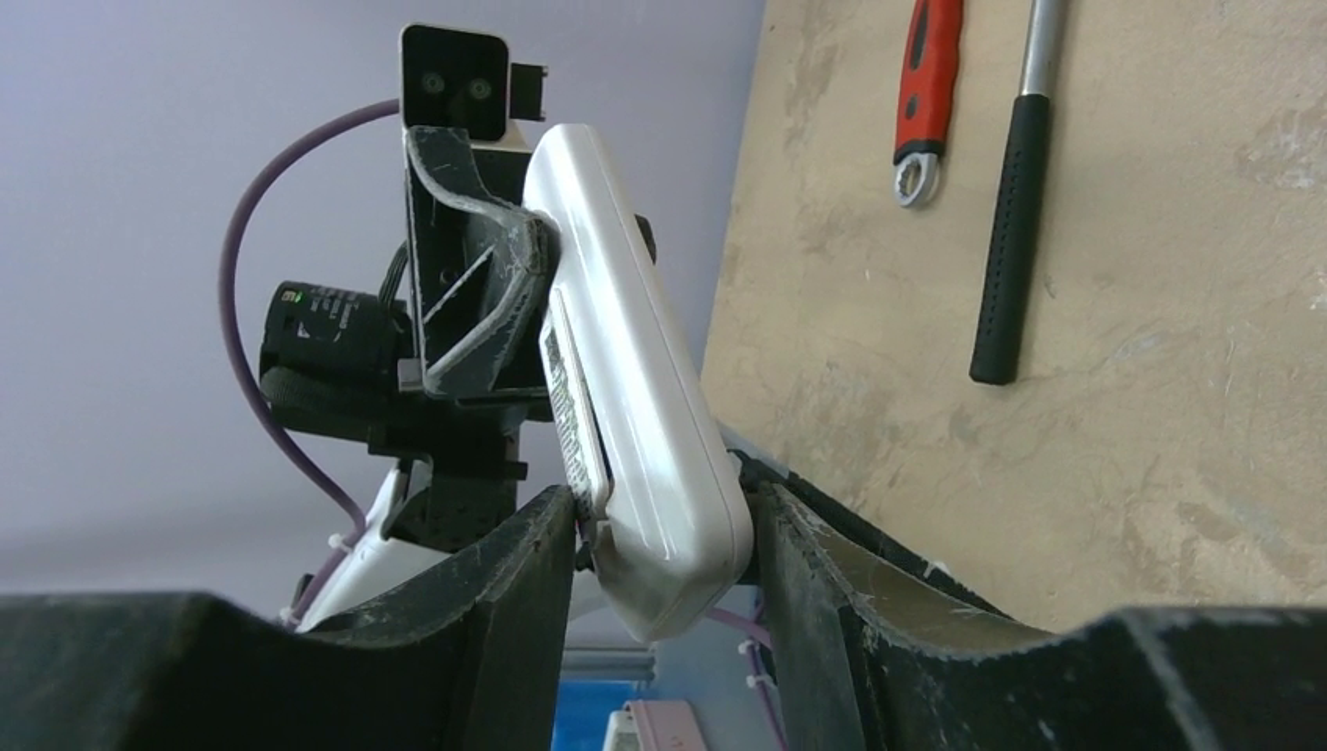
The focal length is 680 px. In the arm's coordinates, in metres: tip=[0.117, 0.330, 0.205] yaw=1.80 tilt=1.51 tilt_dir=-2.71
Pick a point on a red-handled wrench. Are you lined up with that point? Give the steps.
Red-handled wrench: pixel (933, 105)
Spot straight below the gripper: (1288, 567)
Gap right in the picture ≈ -0.049 m
Gap up in the picture ≈ 0.261 m
Picture right, in the arm's axes = (cos(yaw), sin(yaw)) = (cos(1.80), sin(1.80)) = (-0.227, 0.974)
Picture up, in the arm's axes = (-sin(yaw), cos(yaw)) = (-0.974, -0.227)
Move = gap right × picture right + gap up × picture up = -0.049 × (-0.227, 0.974) + 0.261 × (-0.974, -0.227) = (-0.243, -0.107) m
New position = tip + move = (0.117, 0.330) + (-0.243, -0.107) = (-0.126, 0.223) m
Length of the move = √((-0.243)² + (-0.107)²) = 0.266 m
Lined up (within 0.02 m)? 0.266 ≥ 0.02, so no
